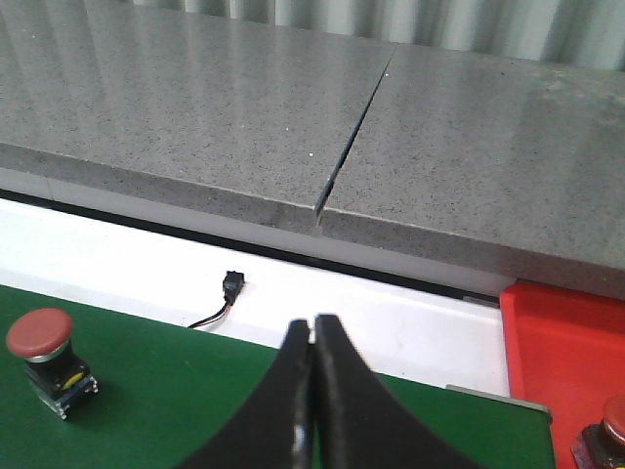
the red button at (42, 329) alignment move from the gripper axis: left by 17.2cm / down by 9.9cm
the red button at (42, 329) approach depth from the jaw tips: 16.4cm
